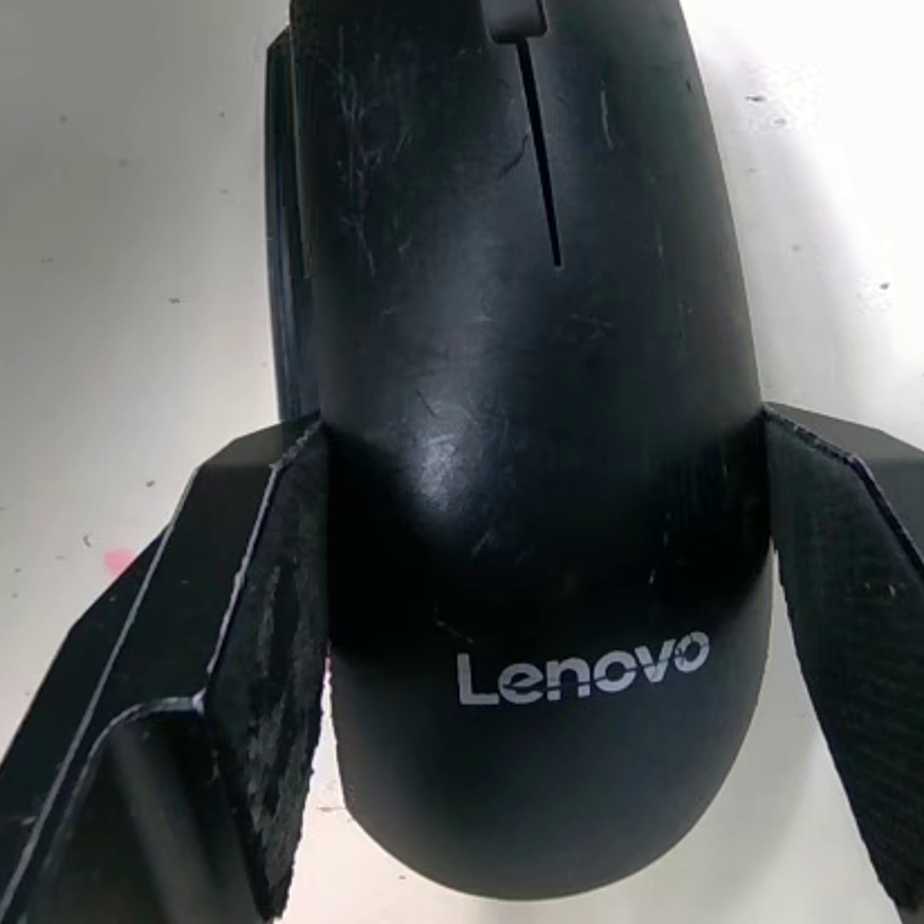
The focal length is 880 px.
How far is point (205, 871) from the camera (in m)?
0.060
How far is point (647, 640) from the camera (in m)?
0.086
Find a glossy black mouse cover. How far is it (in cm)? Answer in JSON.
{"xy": [530, 346], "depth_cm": 8.8}
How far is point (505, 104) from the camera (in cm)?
9.6
